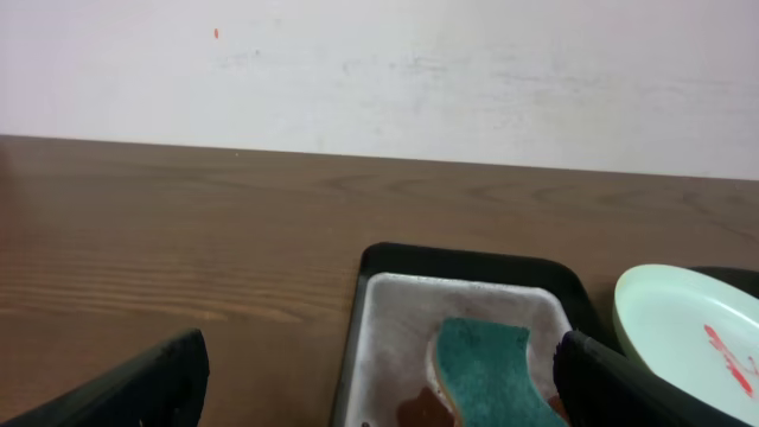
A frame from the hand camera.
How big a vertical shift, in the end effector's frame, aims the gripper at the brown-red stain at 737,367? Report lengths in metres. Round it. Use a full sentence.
Measured in the wrist cam image, the brown-red stain at 737,367's vertical distance from the end effector's aim line is 0.16 m down.
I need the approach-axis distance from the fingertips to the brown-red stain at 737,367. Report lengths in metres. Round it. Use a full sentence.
Along the gripper's pointing direction, the brown-red stain at 737,367 lies ahead of the fingertips by 0.14 m.
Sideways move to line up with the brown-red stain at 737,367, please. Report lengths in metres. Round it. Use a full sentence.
The side offset from the fingertips to the brown-red stain at 737,367 works out to 0.27 m to the right.
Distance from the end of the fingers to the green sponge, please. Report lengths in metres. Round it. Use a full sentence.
The green sponge is located 0.21 m from the end effector's fingertips.
